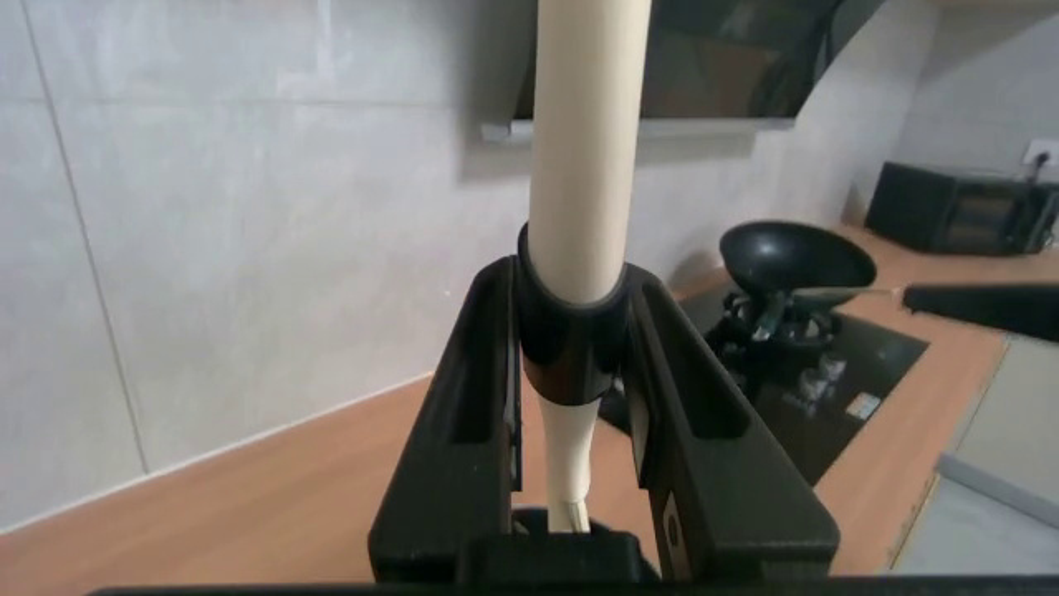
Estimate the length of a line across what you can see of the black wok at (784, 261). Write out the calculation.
True span ~ 25.7 cm
Edge pixels: (721, 248), (872, 281)
Span in pixels = sqrt((872 - 721)**2 + (281 - 248)**2) = 155 px
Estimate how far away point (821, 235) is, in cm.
100.3
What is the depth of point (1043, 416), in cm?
124.5
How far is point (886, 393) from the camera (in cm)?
78.4
